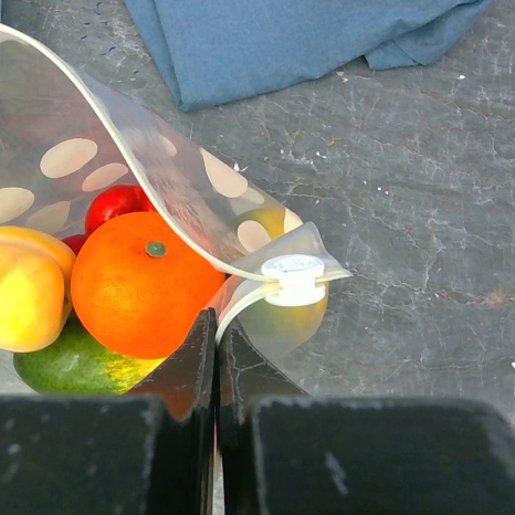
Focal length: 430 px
Would lining up on the orange fruit seen at 143,286 mean heading right? Answer: No
Q: lateral offset of the food seen at 3,284 from the end effector's fingertips. Answer: Left 9.8 centimeters
Robot, how far forward along the approach axis is the orange fruit seen at 143,286 from your fingertips? Answer: 3.5 centimeters
Would the food seen at 3,284 remain out ahead of the end effector after it moves 6 centimeters forward? Answer: No
